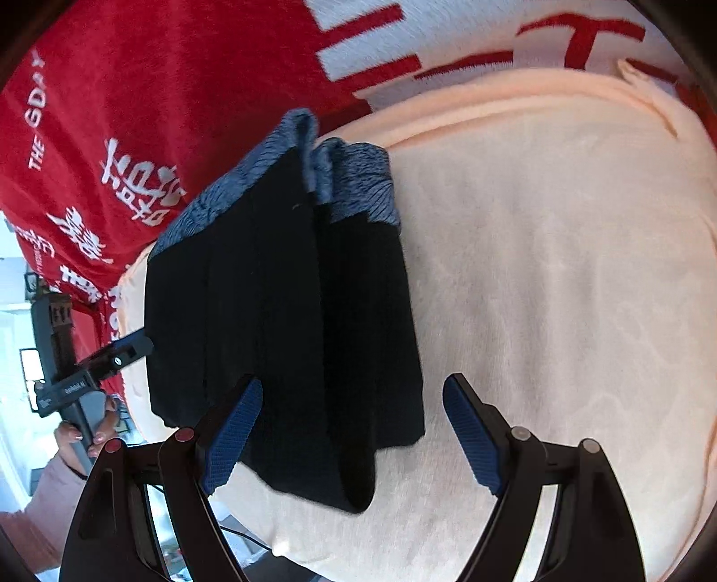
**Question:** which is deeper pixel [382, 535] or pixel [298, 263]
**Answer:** Pixel [382, 535]

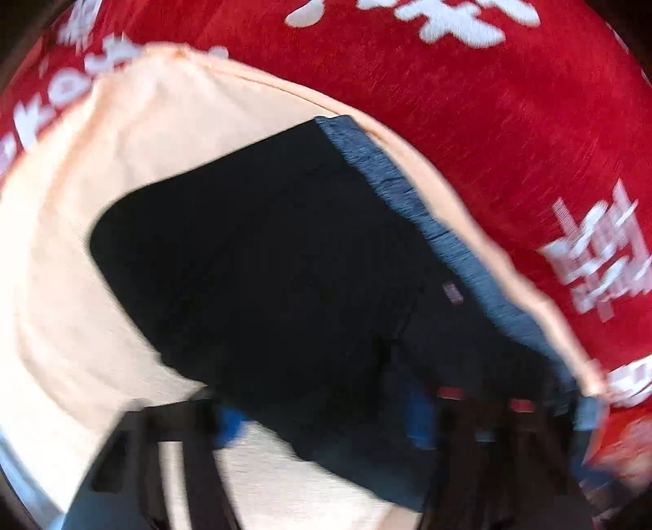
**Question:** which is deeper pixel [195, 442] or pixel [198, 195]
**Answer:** Pixel [198, 195]

